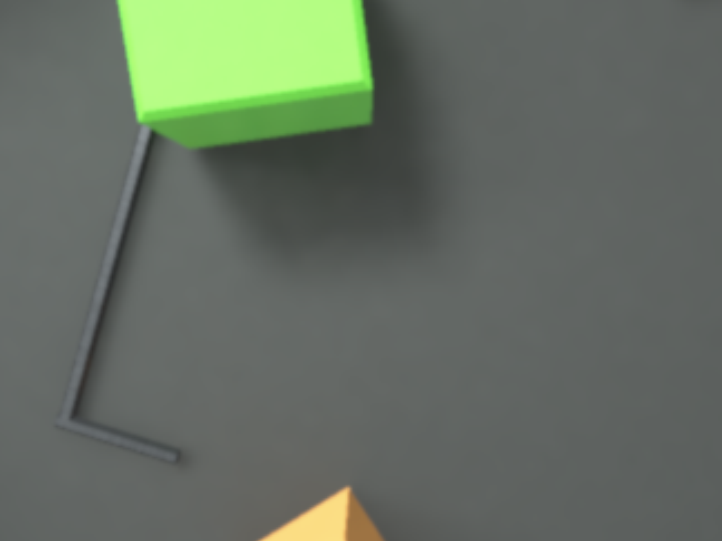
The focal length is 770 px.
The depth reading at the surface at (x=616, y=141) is 167 millimeters.
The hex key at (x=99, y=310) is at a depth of 166 millimeters.
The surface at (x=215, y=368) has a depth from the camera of 169 millimeters.
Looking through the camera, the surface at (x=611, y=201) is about 167 millimeters away.
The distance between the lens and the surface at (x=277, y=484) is 170 millimeters.
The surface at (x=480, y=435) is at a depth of 169 millimeters.
